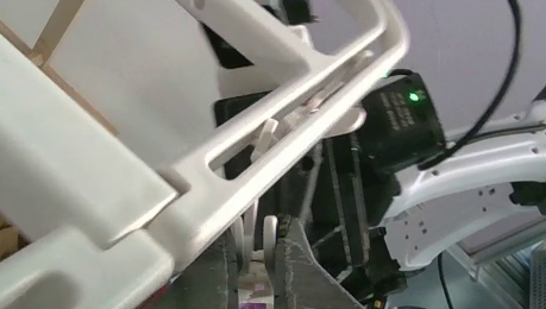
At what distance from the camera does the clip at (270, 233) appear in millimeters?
126
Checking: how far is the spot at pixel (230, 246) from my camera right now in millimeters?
118
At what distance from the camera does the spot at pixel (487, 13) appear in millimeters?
786
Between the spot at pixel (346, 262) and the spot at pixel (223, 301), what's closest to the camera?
spot at pixel (223, 301)
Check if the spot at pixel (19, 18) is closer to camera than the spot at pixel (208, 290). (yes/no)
no
